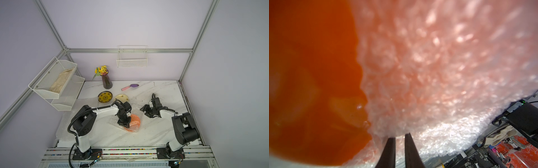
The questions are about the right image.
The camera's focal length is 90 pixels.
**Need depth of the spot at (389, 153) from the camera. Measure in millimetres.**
66 mm

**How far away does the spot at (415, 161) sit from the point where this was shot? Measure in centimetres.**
5.9 cm

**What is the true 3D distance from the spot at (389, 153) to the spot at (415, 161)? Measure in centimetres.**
1.8 cm

